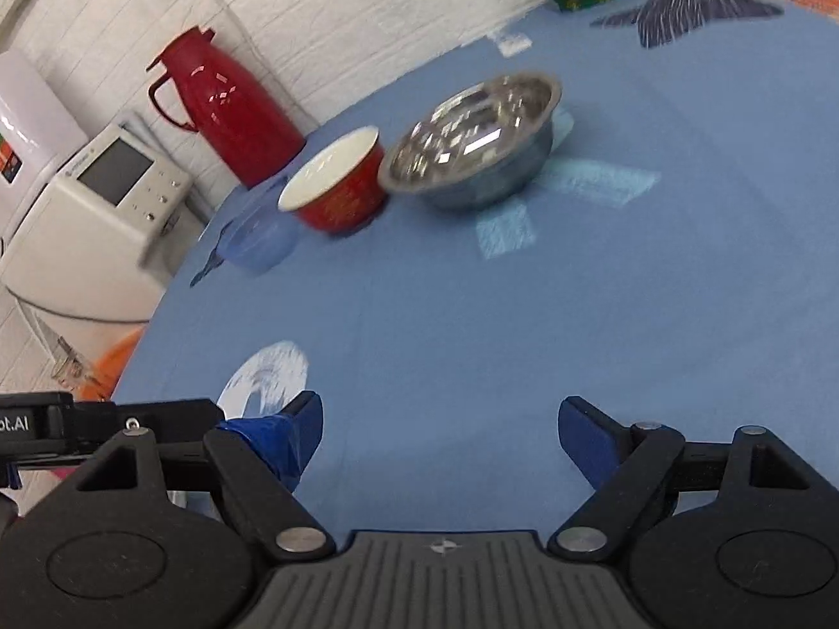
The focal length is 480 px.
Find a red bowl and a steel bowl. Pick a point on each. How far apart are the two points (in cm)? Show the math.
Red bowl: pixel (333, 193), depth ≈ 36.7 cm
Steel bowl: pixel (486, 167), depth ≈ 28.2 cm
Offset across the image ≈ 11.3 cm
Depth offset = 36.7 − 28.2 = 8.5 cm
Distance = √(offset across the image² + depth offset²) = √(11.3² + 8.5²) = 14.1 cm
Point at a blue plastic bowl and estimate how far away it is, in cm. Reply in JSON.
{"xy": [262, 234], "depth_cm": 43.0}
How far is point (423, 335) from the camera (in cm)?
26.8
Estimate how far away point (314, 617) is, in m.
0.042
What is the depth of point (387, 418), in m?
0.238
